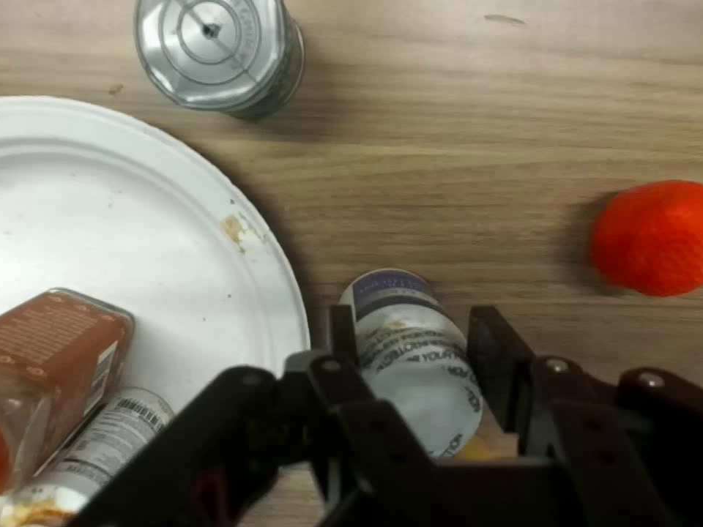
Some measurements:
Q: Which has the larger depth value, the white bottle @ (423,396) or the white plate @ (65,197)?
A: The white plate
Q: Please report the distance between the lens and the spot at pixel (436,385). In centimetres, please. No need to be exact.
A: 15 centimetres
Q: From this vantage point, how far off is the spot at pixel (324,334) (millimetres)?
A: 244 millimetres
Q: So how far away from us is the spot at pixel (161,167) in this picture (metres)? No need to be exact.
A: 0.21 metres
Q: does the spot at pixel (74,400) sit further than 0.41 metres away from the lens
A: No
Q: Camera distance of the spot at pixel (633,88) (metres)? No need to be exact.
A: 0.22 metres
